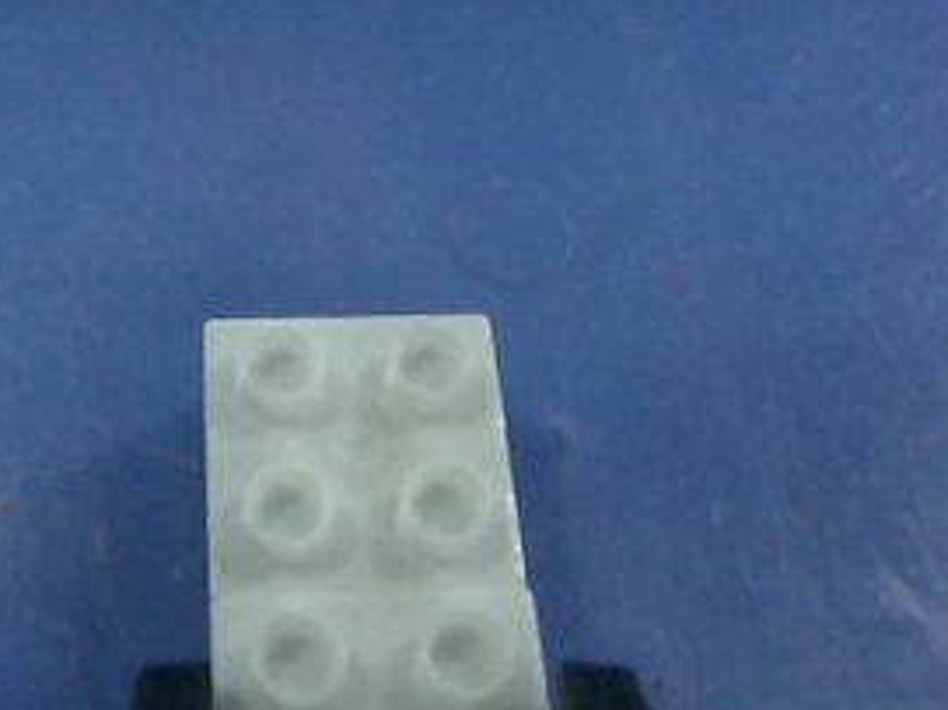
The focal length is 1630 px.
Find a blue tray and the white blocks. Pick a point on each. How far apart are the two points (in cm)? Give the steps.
Blue tray: pixel (19, 43), depth ≈ 22.8 cm
White blocks: pixel (372, 638), depth ≈ 15.9 cm
Offset in the image plane ≈ 7.8 cm
Depth offset = 22.8 - 15.9 = 6.9 cm
Straight-line distance = √(offset in the image plane² + depth offset²) = √(7.8² + 6.9²) = 10.4 cm
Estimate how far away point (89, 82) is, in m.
0.225
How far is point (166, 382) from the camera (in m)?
0.199
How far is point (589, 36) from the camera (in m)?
0.233
